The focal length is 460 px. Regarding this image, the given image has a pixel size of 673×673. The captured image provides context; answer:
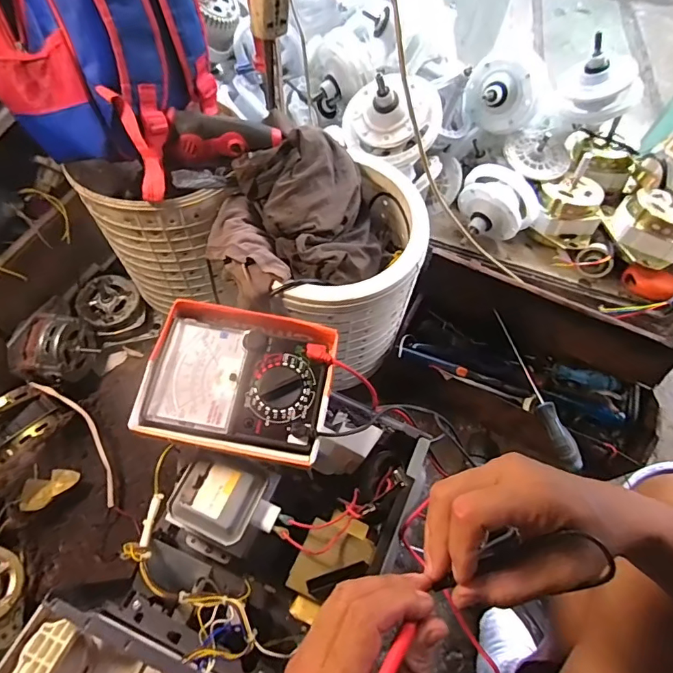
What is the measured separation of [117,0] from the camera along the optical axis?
0.520 meters

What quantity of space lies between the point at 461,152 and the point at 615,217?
0.325 meters

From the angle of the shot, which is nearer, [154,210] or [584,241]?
[154,210]

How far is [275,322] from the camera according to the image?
443 mm

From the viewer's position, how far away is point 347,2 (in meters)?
0.862

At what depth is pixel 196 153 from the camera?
0.644m

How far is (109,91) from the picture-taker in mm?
544

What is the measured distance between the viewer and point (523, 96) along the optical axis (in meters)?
0.833

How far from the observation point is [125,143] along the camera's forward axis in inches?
23.21

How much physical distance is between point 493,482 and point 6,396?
0.789 metres

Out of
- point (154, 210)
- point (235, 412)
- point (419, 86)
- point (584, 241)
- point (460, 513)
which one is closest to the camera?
point (460, 513)

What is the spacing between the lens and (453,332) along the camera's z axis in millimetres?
891

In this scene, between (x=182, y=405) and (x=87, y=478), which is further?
(x=87, y=478)

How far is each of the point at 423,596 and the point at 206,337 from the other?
0.276m

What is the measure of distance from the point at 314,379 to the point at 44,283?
2.248 ft

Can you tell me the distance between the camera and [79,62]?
0.534 meters

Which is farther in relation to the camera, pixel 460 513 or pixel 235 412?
pixel 235 412

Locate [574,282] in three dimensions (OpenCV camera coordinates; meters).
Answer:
(0.441, -0.099, 0.854)

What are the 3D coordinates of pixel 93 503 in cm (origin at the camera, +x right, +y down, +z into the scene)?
(-42.1, 28.9, 79.8)

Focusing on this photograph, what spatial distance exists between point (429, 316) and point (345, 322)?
31.3 cm

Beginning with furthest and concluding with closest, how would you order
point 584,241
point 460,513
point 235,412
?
point 584,241
point 235,412
point 460,513

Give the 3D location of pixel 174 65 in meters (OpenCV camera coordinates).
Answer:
(-0.212, -0.356, 0.604)

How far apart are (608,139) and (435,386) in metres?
0.596
